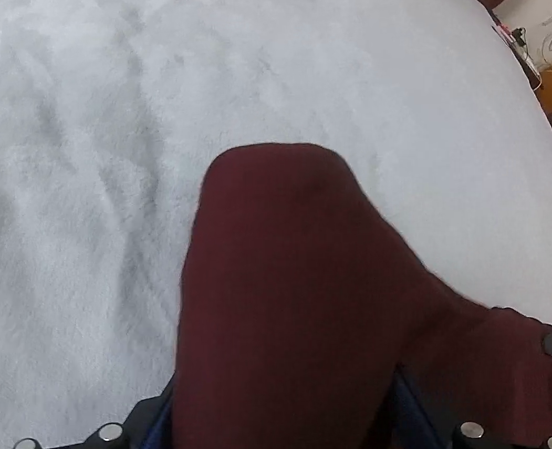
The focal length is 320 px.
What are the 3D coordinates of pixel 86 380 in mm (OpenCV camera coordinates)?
(-75, 56, 98)

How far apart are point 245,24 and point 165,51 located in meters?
0.086

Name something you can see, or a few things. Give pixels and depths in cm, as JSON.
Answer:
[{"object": "bed", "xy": [79, 134], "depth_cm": 14.0}]

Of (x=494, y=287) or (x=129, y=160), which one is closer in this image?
(x=129, y=160)

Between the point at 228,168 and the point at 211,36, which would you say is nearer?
the point at 228,168

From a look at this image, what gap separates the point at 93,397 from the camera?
0.096 metres

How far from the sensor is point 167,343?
0.119m

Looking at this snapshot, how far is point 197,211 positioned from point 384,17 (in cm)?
43.6

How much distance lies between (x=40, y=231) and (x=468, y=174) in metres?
0.357

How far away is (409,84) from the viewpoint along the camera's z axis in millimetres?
319

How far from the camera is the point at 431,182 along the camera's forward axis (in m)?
0.254

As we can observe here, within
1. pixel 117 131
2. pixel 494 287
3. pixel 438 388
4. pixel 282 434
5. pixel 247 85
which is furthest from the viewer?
pixel 494 287

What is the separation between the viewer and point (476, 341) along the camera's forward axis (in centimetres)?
14.2

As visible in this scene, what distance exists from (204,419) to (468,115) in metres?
0.455

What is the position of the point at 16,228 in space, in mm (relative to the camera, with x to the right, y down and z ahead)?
(-114, -5, 108)

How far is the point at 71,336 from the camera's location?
10.3 centimetres

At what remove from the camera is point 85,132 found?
0.466 ft

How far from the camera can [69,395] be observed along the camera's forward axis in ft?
0.303
